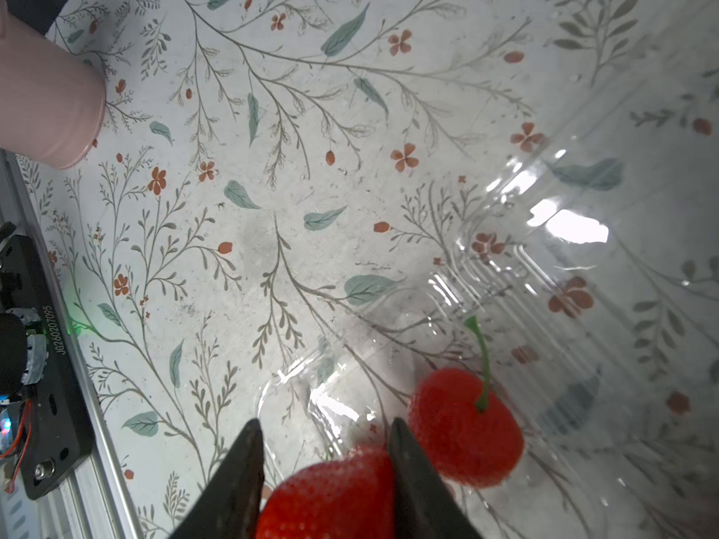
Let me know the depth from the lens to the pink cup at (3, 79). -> Roughly 17.5cm
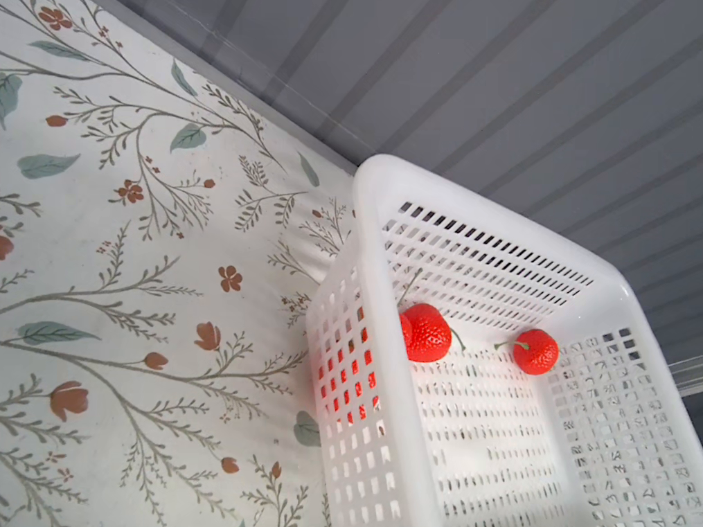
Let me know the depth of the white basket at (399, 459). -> Roughly 16.7cm
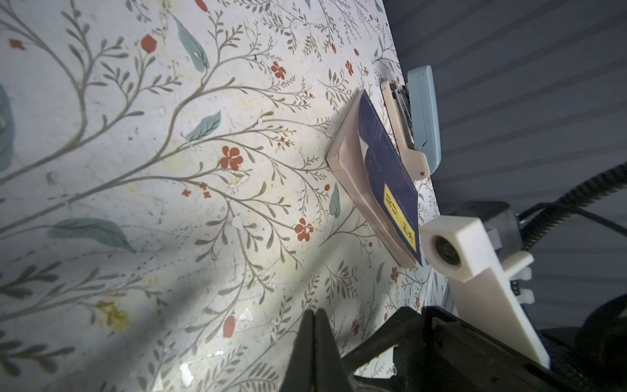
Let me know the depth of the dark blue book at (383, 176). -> Roughly 25.8cm
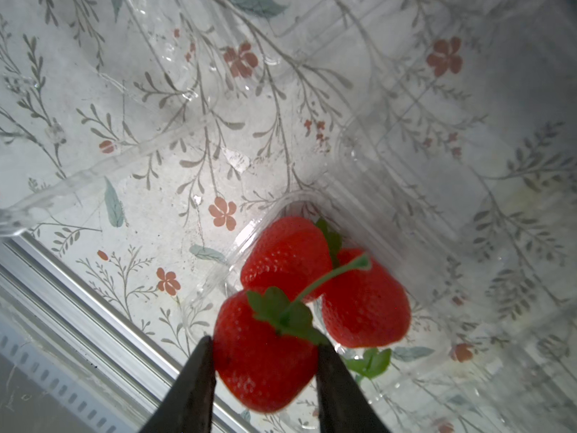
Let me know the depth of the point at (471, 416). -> Roughly 16.0cm
